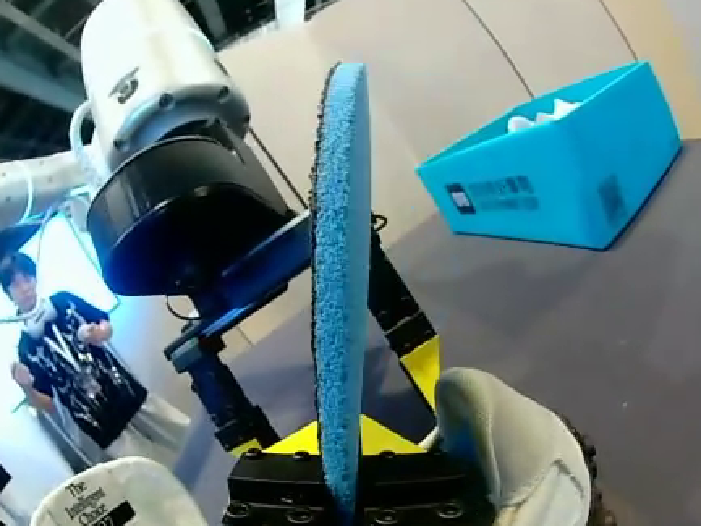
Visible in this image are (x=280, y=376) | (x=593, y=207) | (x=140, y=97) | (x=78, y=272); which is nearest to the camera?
(x=140, y=97)

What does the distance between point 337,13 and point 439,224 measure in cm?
157.0

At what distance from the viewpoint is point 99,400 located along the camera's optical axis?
3.593ft

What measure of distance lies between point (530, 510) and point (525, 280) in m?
0.307

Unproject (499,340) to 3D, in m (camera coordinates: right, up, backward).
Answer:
(0.135, -0.068, -0.283)

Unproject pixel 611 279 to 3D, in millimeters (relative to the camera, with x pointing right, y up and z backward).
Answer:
(236, -9, -243)

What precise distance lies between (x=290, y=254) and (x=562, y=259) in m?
0.306

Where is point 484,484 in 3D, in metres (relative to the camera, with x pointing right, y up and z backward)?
(0.039, -0.062, -0.077)

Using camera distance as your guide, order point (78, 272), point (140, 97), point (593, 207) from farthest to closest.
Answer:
point (78, 272), point (593, 207), point (140, 97)

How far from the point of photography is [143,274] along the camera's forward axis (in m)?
0.112

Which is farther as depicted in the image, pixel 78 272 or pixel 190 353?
pixel 78 272

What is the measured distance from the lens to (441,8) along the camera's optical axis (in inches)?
57.83

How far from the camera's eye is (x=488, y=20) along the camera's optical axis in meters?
1.450

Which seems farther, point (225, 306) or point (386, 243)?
point (386, 243)

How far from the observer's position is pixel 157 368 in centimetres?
163.3

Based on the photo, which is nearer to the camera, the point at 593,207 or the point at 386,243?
the point at 593,207

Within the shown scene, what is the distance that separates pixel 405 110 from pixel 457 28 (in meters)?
0.608

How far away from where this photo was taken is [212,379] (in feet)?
0.531

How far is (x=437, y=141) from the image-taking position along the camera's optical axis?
1720 millimetres

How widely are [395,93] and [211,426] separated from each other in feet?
5.672

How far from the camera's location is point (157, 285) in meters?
0.127

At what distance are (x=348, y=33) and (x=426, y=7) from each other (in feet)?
1.534

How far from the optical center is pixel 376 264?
154 mm
